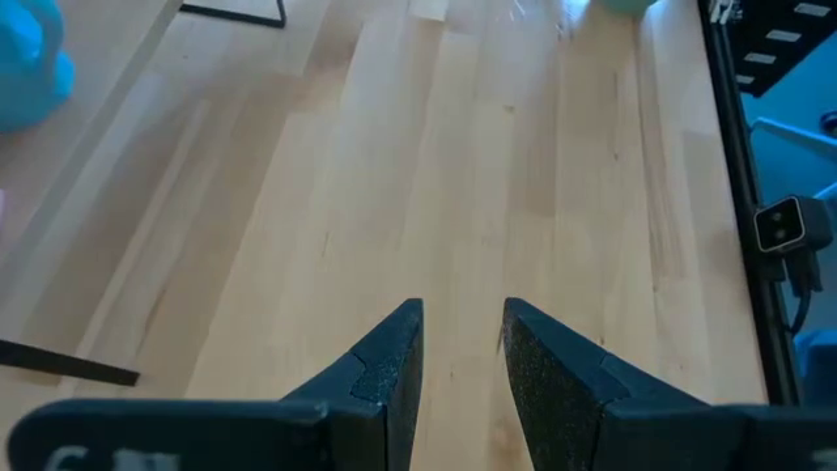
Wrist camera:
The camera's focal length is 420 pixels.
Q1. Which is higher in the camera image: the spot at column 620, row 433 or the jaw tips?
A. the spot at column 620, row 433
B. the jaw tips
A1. B

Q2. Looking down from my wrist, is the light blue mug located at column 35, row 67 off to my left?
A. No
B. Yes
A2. B

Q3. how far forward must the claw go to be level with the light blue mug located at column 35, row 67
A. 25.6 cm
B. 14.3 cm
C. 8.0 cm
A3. B

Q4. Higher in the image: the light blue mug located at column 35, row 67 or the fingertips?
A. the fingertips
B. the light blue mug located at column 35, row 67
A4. B

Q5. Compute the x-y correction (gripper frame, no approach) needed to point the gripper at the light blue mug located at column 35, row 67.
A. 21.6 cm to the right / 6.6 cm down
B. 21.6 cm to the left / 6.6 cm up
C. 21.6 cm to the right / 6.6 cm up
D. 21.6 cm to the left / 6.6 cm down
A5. B

